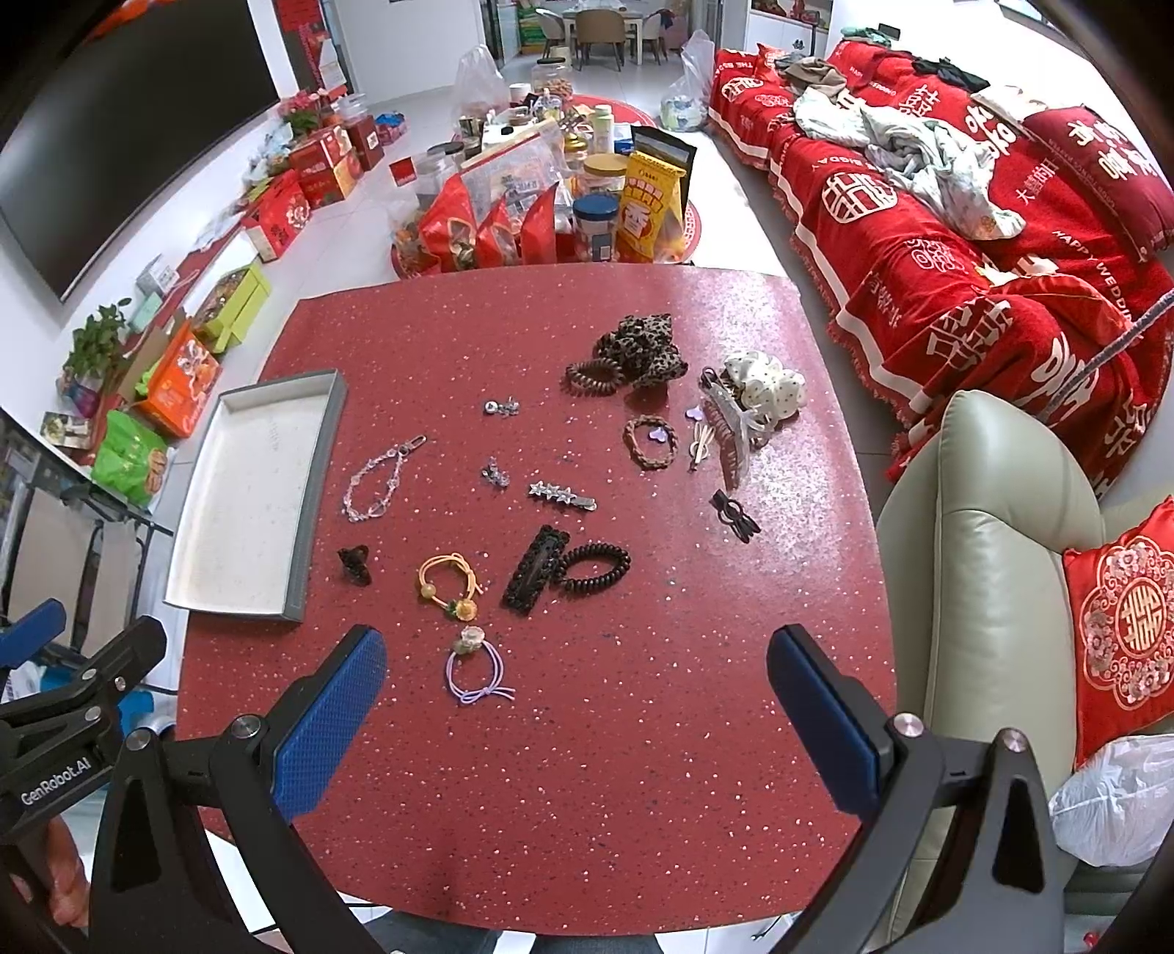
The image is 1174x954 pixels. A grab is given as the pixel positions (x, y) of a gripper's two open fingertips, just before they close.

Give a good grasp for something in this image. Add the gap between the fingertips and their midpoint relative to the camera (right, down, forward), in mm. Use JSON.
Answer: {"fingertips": [[338, 568], [376, 557]], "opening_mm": 44, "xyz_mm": [-206, 58, 391]}

